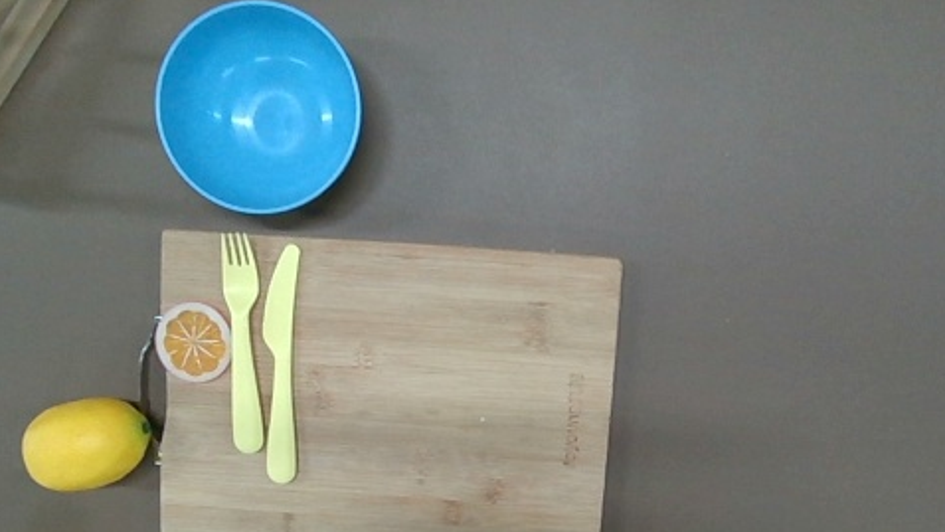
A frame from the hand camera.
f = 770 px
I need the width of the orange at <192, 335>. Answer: Something like 5.4 centimetres.
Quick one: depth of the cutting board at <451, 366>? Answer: 55.0 centimetres from the camera.
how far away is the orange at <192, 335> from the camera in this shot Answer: 54.9 centimetres or so.
